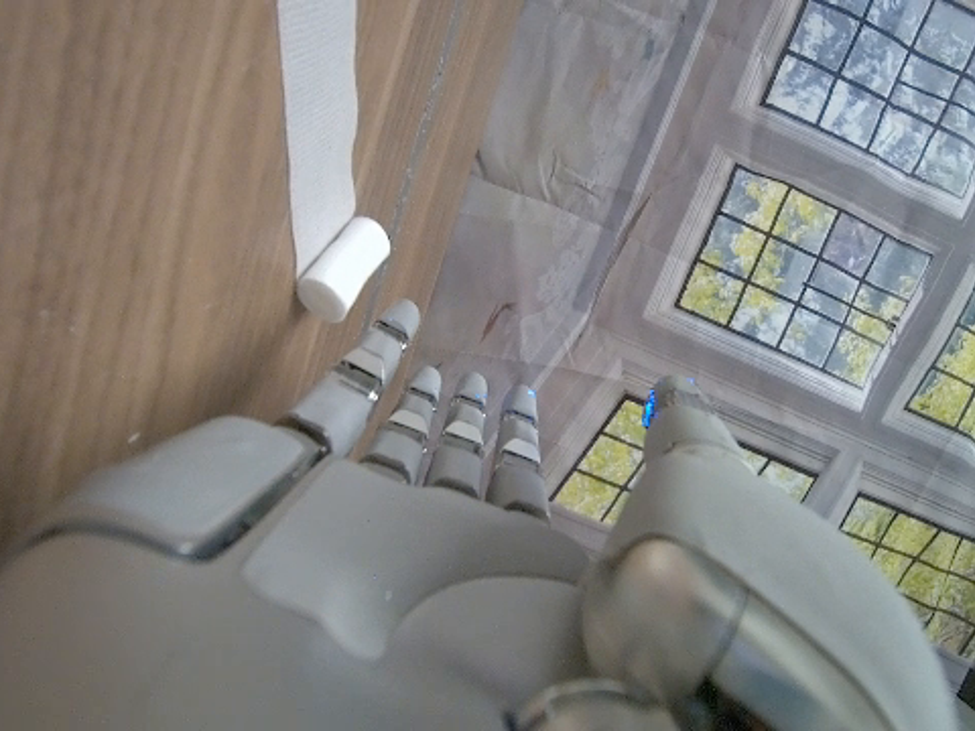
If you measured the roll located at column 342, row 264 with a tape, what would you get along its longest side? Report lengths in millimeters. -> 56 millimeters
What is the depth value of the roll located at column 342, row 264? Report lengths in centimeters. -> 20 centimeters
